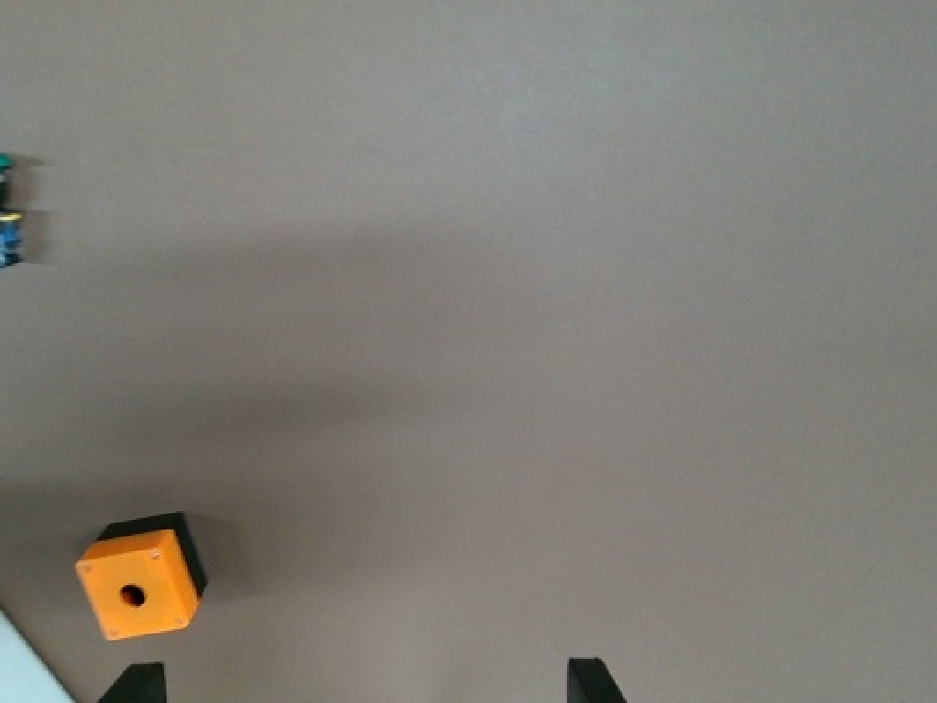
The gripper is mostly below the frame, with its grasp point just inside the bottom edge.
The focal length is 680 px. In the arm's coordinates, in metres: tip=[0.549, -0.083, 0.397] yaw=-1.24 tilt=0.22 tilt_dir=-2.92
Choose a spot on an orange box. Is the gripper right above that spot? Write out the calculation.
Orange box: at (140, 571)
Going straight down, the gripper lands at: (405, 330)
Error right in the image: about -0.215 m
Error up in the image: about -0.180 m
Image right, in the arm's axes = (cos(yaw), sin(yaw)) = (cos(-1.24), sin(-1.24)) = (0.325, -0.946)
Image up, in the arm's axes = (-sin(yaw), cos(yaw)) = (0.946, 0.325)
Move = error right * image right + error up * image up = -0.215 * (0.325, -0.946) + (-0.180) * (0.946, 0.325) = (-0.240, 0.145) m
Target = tip + move = (0.549, -0.083) + (-0.240, 0.145) = (0.309, 0.062) m
Length of the move = sqrt((-0.240)^2 + 0.145^2) = 0.280 m
Lined up (within 0.02 m)? 0.280 >= 0.02, so no
